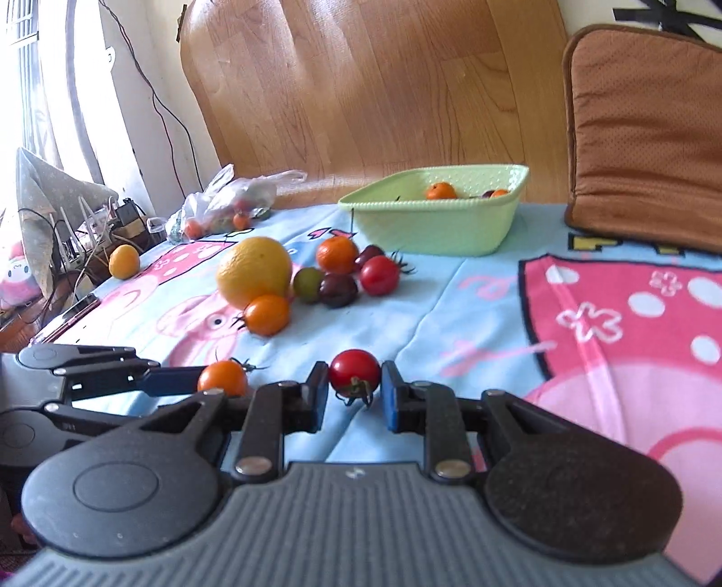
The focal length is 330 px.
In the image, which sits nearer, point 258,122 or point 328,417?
point 328,417

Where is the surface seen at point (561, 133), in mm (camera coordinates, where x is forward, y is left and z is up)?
(340, -271, 201)

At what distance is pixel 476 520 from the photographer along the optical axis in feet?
0.14

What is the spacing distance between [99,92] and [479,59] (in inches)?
39.09

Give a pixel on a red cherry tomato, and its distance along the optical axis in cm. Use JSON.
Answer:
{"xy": [354, 373], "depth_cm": 13.1}

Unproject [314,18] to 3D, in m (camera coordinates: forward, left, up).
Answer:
(0.411, 0.060, 0.435)

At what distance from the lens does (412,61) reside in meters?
0.38

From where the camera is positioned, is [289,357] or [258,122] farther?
[258,122]

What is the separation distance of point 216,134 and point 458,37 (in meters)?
0.60

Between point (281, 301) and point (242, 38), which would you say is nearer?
point (281, 301)

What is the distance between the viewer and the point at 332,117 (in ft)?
1.69

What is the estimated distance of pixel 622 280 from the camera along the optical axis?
186 millimetres

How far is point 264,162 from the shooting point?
676 millimetres

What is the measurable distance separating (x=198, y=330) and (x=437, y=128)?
0.41 meters

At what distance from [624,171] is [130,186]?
1117 millimetres

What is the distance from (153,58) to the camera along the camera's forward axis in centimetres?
64.4

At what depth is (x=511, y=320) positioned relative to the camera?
18.9 centimetres

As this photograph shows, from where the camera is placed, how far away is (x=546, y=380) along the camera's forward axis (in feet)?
0.47
